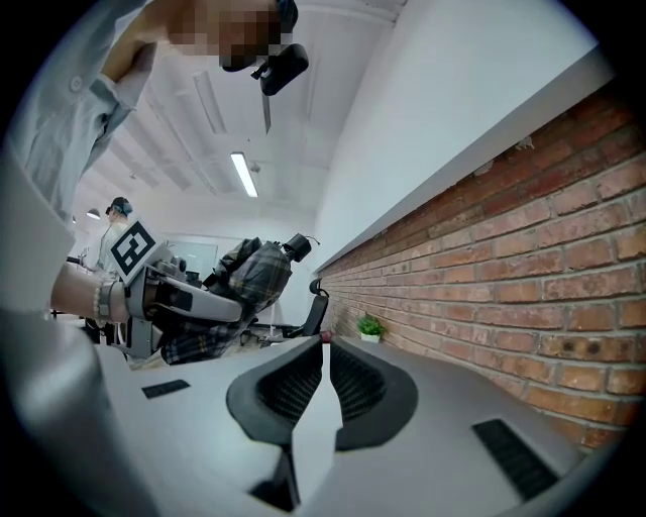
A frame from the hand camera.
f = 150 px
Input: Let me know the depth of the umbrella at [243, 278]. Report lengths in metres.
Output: 0.186 metres
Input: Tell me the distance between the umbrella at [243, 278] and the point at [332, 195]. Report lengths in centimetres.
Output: 213.7 centimetres
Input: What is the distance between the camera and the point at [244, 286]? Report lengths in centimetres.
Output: 18.4 centimetres
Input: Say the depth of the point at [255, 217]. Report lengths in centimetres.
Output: 417.0 centimetres
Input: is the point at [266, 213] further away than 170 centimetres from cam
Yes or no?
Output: Yes
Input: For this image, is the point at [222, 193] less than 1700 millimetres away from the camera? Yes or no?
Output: No
